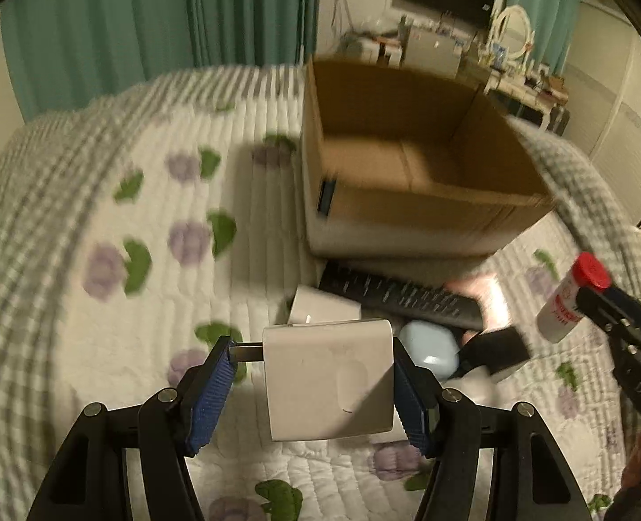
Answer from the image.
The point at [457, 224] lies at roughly 18.1 centimetres from the camera.
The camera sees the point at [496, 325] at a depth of 22.7 centimetres.
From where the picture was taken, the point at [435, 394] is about 7.5 centimetres away.
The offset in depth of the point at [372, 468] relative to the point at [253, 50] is -143.5 centimetres.
